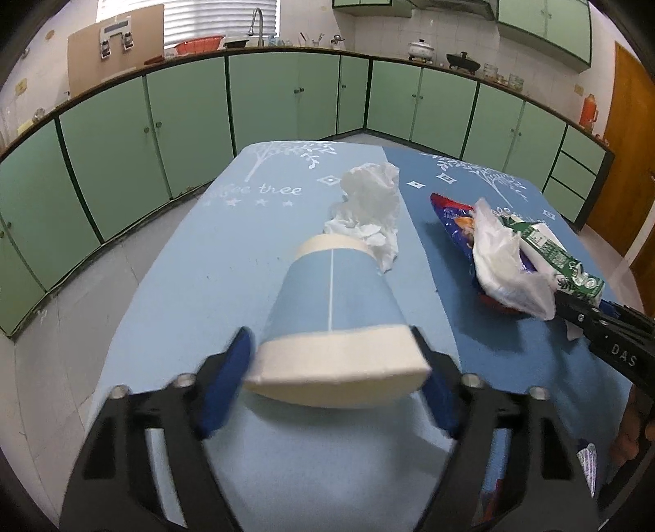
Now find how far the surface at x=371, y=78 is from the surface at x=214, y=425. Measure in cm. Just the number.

243.9

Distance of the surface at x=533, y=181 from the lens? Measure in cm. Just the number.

136.4

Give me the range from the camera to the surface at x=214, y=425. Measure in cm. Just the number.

6.1

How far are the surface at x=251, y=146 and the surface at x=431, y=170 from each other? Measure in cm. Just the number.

28.2

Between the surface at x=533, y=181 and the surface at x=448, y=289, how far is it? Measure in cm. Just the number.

200.7

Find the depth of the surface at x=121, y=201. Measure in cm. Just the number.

85.5

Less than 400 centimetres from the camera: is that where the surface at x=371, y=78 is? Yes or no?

Yes.

